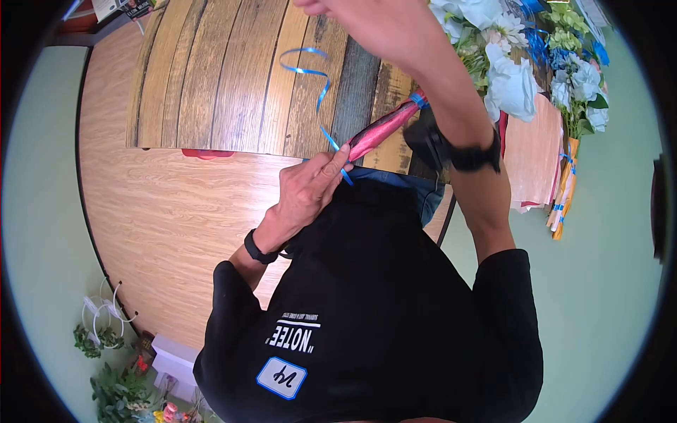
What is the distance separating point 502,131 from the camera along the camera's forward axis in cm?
31.2

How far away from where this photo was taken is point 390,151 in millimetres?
328

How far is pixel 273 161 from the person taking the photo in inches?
40.89

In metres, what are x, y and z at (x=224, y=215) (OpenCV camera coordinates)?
(-0.633, 0.038, 1.123)

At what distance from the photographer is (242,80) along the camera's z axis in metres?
0.273

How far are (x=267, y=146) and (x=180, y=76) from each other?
22.1cm

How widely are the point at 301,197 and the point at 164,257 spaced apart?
1560 mm

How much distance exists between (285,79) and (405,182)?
1.249 ft

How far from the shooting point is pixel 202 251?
1215 mm

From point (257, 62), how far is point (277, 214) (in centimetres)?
24.4

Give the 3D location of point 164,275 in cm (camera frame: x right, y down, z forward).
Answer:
(-135.2, 52.1, 125.5)

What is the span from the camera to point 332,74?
0.283 metres

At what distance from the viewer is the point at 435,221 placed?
1212mm

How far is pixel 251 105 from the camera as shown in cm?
28.9

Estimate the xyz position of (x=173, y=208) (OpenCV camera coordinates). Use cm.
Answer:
(-100.9, -0.5, 107.1)

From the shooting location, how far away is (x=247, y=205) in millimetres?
1105

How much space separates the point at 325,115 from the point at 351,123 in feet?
0.134

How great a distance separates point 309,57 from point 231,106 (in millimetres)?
140
